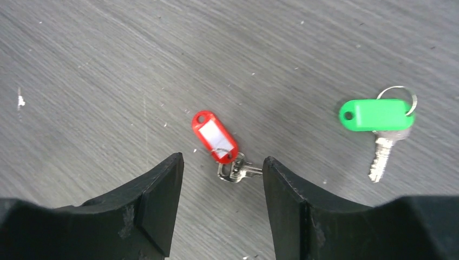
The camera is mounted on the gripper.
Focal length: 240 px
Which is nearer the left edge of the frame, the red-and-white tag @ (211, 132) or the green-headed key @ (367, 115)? the red-and-white tag
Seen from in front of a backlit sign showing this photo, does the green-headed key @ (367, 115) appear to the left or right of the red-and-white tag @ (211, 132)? right
